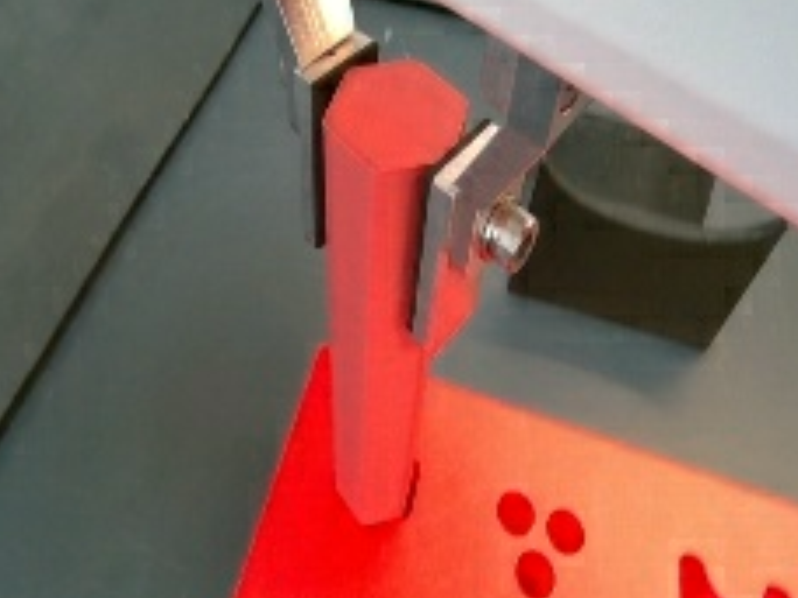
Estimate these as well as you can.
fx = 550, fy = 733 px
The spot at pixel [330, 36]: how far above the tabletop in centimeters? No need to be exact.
18
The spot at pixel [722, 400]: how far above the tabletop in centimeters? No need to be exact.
0
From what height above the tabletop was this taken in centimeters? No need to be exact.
25
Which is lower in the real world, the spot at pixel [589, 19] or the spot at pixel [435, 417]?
spot at pixel [435, 417]
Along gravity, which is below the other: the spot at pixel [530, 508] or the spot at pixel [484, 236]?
spot at pixel [530, 508]
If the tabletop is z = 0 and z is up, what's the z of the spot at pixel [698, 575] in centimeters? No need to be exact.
4
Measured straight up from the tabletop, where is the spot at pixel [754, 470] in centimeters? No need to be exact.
0
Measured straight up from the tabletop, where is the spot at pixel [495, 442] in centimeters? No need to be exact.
5
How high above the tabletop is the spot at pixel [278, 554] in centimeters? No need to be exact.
5
